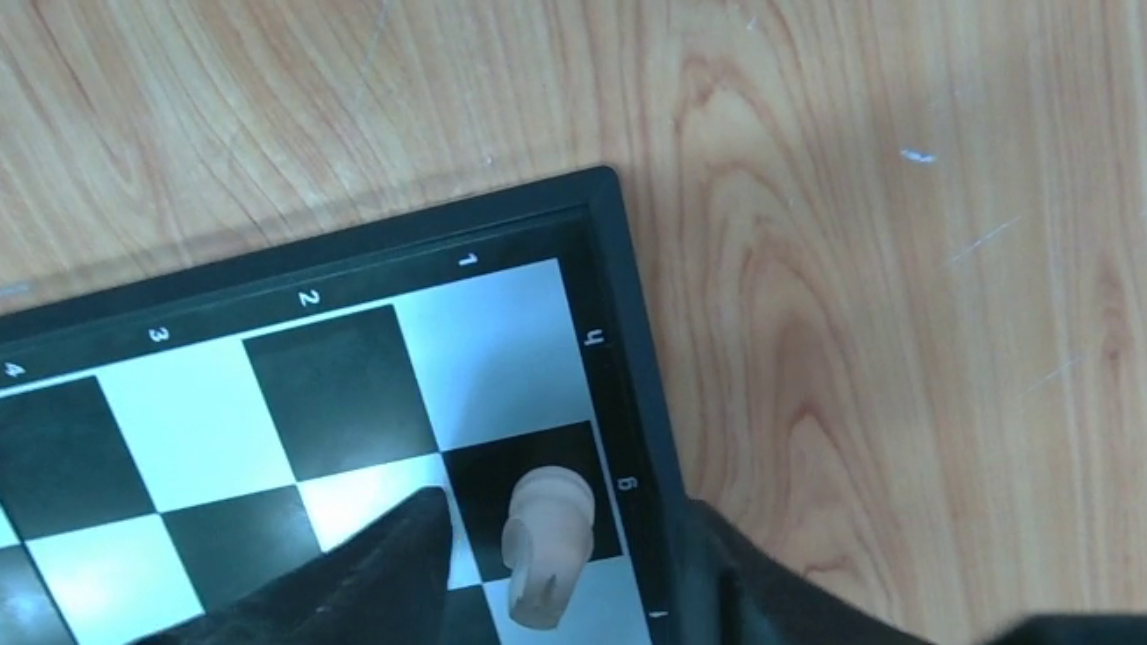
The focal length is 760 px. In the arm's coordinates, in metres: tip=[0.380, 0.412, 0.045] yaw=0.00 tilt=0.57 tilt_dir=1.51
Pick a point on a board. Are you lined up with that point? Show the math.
Board: at (130, 442)
Spot straight below the gripper: (560, 507)
Error right in the image ≈ -0.089 m
Error up in the image ≈ 0.012 m
Image right, in the arm's axes = (cos(yaw), sin(yaw)) = (cos(0.00), sin(0.00)) = (1.000, 0.000)
Image up, in the arm's axes = (-sin(yaw), cos(yaw)) = (0.000, 1.000)
Move = error right × image right + error up × image up = -0.089 × (1.000, 0.000) + 0.012 × (0.000, 1.000) = (-0.089, 0.012) m
Target = tip + move = (0.380, 0.412) + (-0.089, 0.012) = (0.291, 0.424) m
Distance to move = √((-0.089)² + 0.012²) = 0.090 m
Lined up (within 0.02 m)? 0.090 ≥ 0.02, so no
